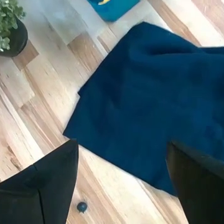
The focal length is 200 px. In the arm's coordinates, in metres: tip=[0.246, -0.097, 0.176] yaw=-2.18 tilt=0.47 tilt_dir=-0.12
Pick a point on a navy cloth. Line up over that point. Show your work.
Navy cloth: pixel (175, 106)
Spot straight below the gripper: (143, 132)
Gap right in the image ≈ 0.044 m
Gap up in the image ≈ 0.035 m
Image right, in the arm's axes = (cos(yaw), sin(yaw)) = (cos(-2.18), sin(-2.18)) = (-0.572, -0.820)
Image up, in the arm's axes = (-sin(yaw), cos(yaw)) = (0.820, -0.572)
Move = gap right × image right + gap up × image up = 0.044 × (-0.572, -0.820) + 0.035 × (0.820, -0.572) = (0.004, -0.056) m
New position = tip + move = (0.246, -0.097) + (0.004, -0.056) = (0.250, -0.153) m
Length of the move = √(0.004² + (-0.056)²) = 0.056 m
Lined up before moving (within 0.02 m)? 0.056 ≥ 0.02, so no
